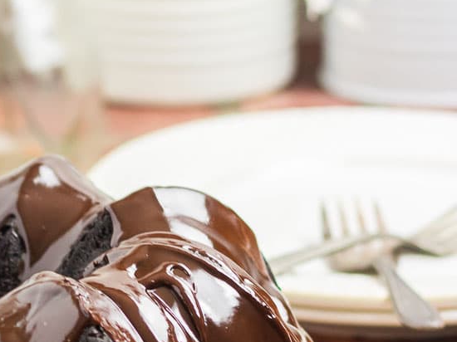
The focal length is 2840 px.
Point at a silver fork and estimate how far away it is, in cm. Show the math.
Position in the image: (376, 258)
Endpoints: (330, 201), (434, 328)
Span in pixels = √((434 − 330)² + (328 − 201)²) = 164 px
True span ≈ 6.1 cm
Distance = focal length × true span / span in pixels = 2840 × 6.1 / 164 = 105.6 cm
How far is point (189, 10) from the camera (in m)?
1.407
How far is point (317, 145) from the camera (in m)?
1.177
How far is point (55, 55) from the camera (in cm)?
128.7
